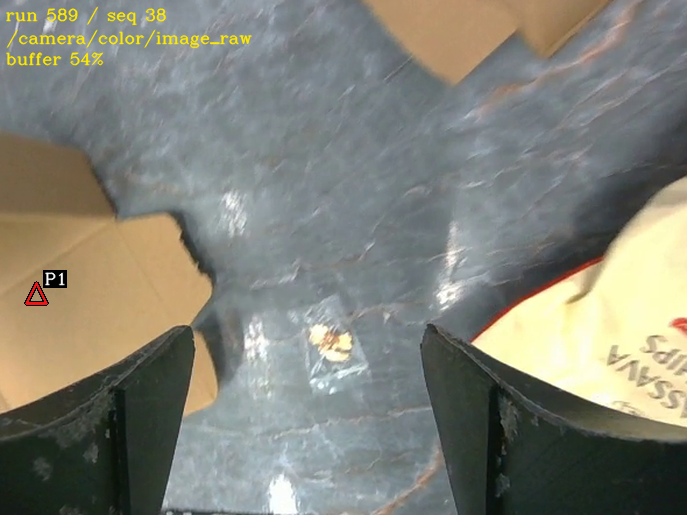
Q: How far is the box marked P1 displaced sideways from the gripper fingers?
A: 19.8 cm to the left.
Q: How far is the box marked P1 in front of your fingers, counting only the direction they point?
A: 12.4 cm.
